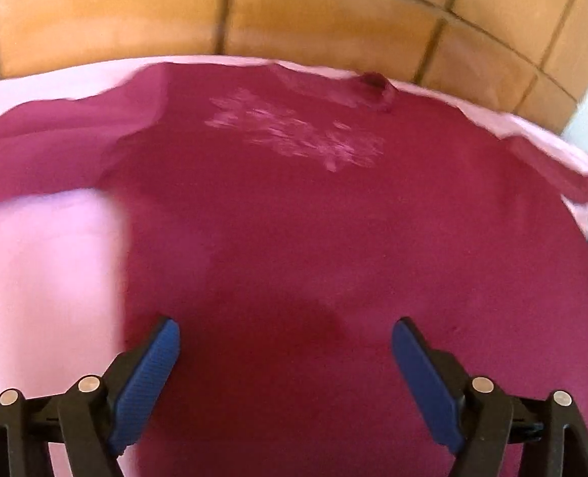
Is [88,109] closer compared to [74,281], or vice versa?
[74,281]

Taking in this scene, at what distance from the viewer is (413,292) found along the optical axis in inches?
5.68

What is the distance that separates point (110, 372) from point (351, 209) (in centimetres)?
13.8

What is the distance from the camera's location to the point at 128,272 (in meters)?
0.122

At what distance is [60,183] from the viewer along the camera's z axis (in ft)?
0.466

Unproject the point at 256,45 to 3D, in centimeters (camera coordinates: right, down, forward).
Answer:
(-5.8, -30.0, 41.4)

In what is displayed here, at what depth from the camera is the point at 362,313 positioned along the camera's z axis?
0.131 metres

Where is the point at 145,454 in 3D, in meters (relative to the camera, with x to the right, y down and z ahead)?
(-0.052, 0.076, 0.080)

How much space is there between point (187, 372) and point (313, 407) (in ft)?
0.160

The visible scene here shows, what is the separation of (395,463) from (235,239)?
0.392 feet

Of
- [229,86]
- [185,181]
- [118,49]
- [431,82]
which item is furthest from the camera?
[431,82]

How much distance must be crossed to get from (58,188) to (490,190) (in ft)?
1.026

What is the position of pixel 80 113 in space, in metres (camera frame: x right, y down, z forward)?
(-0.161, -0.095, 0.180)

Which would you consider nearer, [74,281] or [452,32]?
[74,281]

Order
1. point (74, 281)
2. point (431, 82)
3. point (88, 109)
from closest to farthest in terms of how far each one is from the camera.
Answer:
point (74, 281) < point (88, 109) < point (431, 82)

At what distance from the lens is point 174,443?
85 millimetres

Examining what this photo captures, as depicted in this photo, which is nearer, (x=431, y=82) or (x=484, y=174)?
(x=484, y=174)

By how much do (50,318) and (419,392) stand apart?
0.476 feet

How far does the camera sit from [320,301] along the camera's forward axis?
0.427ft

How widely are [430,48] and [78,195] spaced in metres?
0.607

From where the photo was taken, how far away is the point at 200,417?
0.093 meters

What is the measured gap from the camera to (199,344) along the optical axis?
11.0cm

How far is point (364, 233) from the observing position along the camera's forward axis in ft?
0.520
